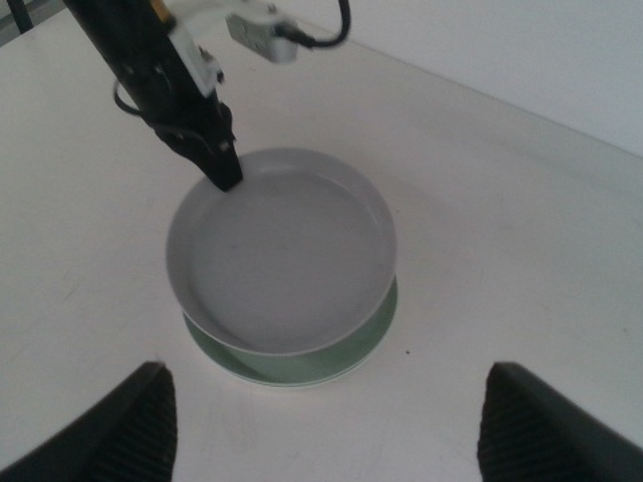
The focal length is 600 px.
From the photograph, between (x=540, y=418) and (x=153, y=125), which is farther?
(x=153, y=125)

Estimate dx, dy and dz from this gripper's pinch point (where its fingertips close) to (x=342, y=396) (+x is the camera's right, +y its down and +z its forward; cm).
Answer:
(1.5, 8.9, 35.4)

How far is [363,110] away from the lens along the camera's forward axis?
0.676 metres

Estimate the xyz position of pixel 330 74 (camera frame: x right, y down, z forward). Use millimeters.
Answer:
(10, -196, 715)

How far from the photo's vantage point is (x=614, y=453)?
0.084m

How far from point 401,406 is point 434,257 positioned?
0.487 ft

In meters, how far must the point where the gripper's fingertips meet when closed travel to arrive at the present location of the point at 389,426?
0.360

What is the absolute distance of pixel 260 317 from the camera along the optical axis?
466mm

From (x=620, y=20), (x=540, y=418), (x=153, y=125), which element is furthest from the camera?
(x=620, y=20)

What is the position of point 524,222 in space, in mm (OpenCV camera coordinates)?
(191, -17, 583)

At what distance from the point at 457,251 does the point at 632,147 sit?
0.243 meters

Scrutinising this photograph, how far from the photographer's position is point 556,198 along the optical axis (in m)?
0.601

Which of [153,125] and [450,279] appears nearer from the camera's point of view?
[153,125]

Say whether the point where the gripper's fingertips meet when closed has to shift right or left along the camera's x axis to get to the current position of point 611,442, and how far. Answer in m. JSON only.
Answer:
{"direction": "right", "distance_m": 0.040}

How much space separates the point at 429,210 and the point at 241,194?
0.613ft

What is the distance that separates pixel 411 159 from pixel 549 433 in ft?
1.813

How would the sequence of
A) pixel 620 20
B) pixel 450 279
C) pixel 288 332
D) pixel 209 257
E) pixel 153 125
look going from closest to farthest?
pixel 153 125
pixel 288 332
pixel 209 257
pixel 450 279
pixel 620 20

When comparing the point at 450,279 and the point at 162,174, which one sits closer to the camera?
the point at 450,279

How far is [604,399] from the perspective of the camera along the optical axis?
0.476 metres

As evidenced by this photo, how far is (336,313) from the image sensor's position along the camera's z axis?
0.467 metres

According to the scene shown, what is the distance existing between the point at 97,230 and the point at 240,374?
0.710 ft

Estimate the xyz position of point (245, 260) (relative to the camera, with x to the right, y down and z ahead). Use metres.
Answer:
(-0.062, 0.016, 0.491)

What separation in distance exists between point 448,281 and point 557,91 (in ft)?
0.892

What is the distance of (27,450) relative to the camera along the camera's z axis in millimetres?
443

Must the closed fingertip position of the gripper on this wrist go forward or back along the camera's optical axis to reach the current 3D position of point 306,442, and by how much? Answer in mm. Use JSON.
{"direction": "forward", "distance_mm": 331}

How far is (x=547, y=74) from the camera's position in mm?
662

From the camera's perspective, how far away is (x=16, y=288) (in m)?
0.533
